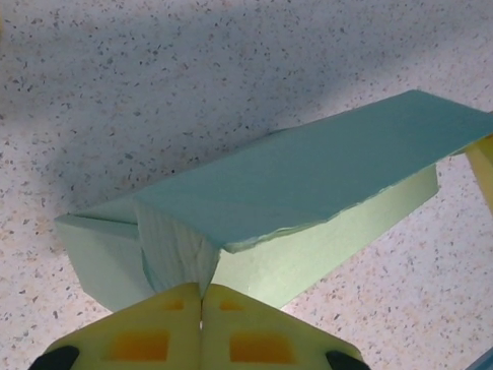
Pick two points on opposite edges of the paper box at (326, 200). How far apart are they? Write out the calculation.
Real size: about 16.6 cm
Opposite edges: (89, 293), (466, 146)
Size in the image = sqrt((466 - 89)^2 + (293 - 146)^2) = 405 px
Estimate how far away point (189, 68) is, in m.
0.254
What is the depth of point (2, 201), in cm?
21.2
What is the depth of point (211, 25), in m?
0.262
